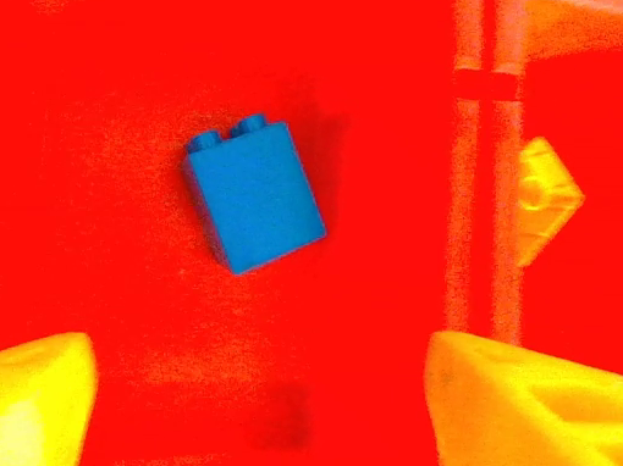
To approach the red plastic bin at x=97, y=25, should a gripper at the image's centre head left or right in the picture? Return JSON.
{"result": "left"}

Compared with the right side of the image, does the left side show less or more of the red plastic bin at x=97, y=25? Return JSON.
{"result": "more"}

